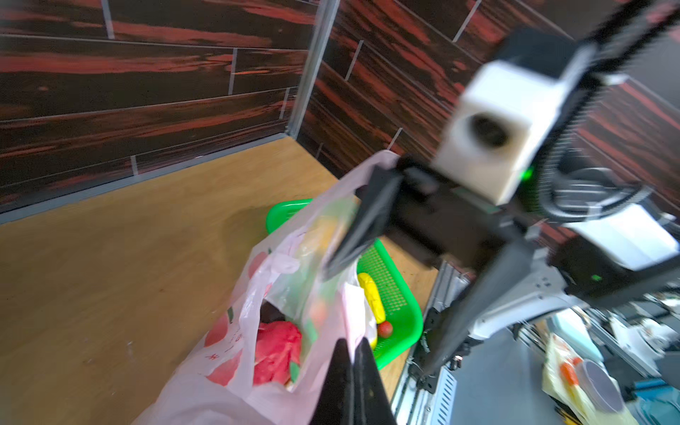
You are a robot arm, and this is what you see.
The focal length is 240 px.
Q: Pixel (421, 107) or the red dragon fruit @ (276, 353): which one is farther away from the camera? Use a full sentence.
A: Between pixel (421, 107) and the red dragon fruit @ (276, 353), the more distant from the lens is pixel (421, 107).
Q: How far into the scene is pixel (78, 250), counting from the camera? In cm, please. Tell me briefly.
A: Pixel (78, 250) sits 41.3 cm from the camera.
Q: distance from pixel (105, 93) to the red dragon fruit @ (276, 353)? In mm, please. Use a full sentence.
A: A straight line from pixel (105, 93) to the red dragon fruit @ (276, 353) would be 505 mm long.
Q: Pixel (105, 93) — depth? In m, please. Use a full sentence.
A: In this image, the depth of pixel (105, 93) is roughly 0.410 m.
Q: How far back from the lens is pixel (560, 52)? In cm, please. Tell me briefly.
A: Measured from the camera, pixel (560, 52) is 9.1 cm away.
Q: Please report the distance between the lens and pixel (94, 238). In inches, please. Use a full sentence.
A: From where the picture was taken, pixel (94, 238) is about 17.0 in away.
